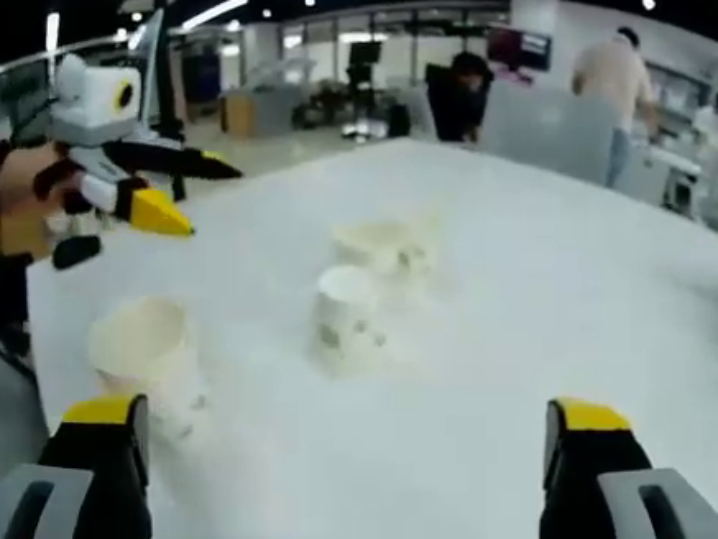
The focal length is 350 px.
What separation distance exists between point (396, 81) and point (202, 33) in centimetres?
338.6

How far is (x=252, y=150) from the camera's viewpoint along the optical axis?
4.311m

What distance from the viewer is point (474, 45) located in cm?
439.4

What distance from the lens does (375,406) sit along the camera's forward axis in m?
0.264

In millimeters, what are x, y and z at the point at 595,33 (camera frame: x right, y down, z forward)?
(3255, -3079, 3062)

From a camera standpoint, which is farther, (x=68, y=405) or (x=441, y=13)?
(x=441, y=13)

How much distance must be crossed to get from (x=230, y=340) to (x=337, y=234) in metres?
0.150

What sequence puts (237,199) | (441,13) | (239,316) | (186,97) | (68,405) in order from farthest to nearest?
(186,97), (441,13), (237,199), (239,316), (68,405)

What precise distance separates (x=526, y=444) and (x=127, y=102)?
0.427m

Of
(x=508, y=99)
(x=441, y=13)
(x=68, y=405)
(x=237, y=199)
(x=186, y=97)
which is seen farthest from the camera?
(x=186, y=97)

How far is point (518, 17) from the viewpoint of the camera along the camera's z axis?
360.9 centimetres

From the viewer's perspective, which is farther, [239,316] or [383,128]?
[383,128]

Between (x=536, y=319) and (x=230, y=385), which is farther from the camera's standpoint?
(x=536, y=319)

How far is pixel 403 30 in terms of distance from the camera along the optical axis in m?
4.596

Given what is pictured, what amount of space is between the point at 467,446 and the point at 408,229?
0.220 meters

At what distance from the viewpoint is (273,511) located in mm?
183

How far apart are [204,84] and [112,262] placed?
570.0cm

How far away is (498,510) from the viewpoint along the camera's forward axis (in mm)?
180

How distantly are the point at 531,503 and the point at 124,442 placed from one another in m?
0.243

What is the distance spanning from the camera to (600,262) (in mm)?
464

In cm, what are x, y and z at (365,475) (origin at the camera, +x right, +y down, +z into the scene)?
(0.6, 14.2, 21.1)

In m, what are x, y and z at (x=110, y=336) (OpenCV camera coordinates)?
(-0.168, 0.048, 0.191)

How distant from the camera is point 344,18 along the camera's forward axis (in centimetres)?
459.8
